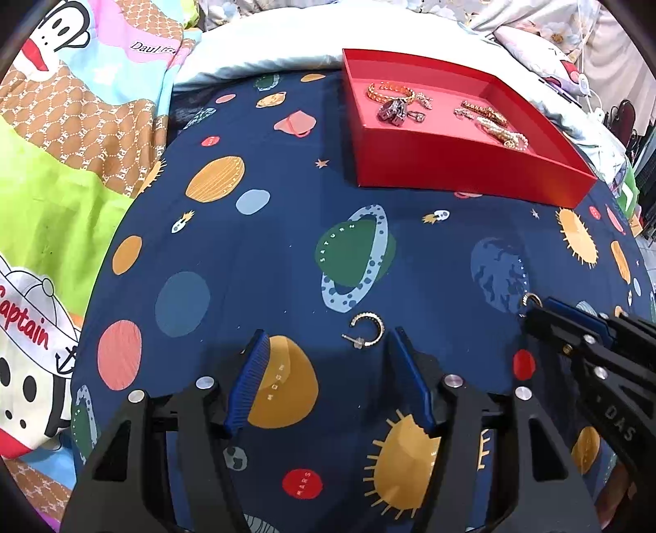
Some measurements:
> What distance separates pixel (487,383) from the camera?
108 mm
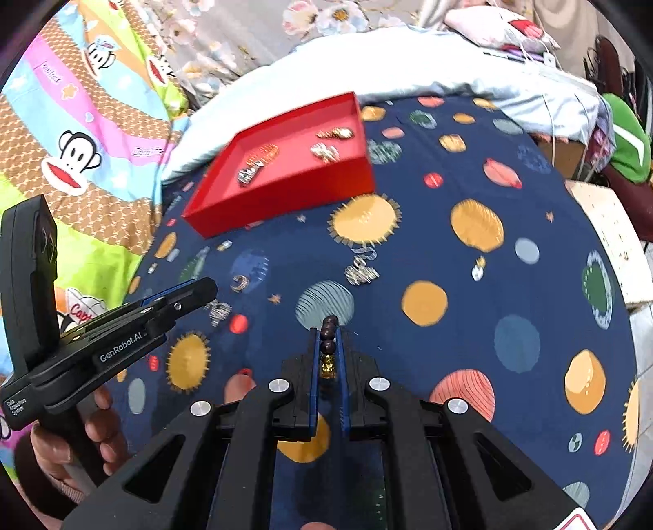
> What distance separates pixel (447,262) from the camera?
189 mm
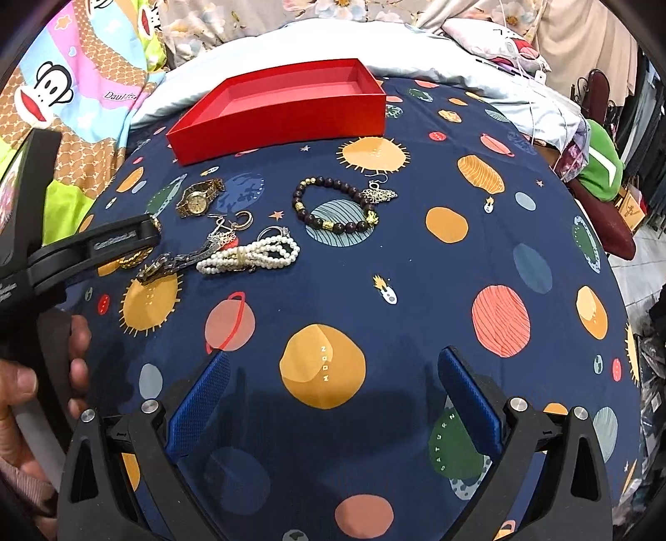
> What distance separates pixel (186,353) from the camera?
142 mm
